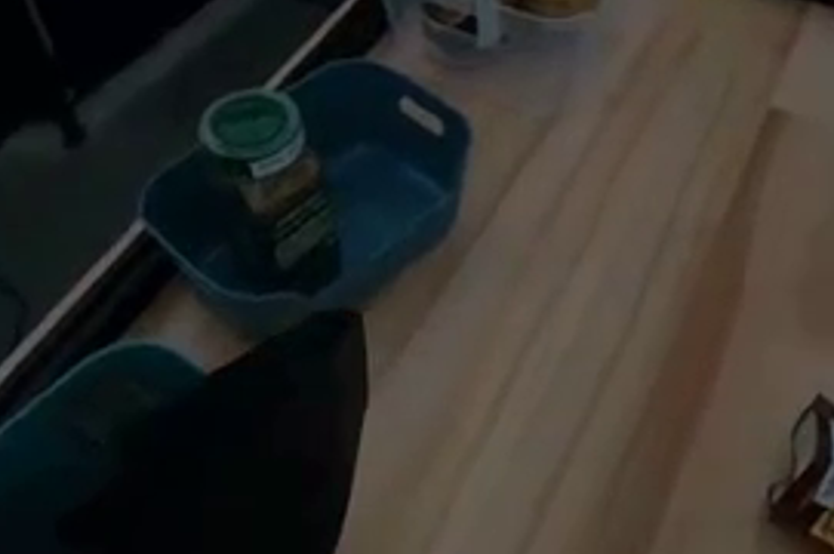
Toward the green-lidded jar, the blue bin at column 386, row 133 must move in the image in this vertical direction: down.
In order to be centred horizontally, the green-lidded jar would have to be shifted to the right.
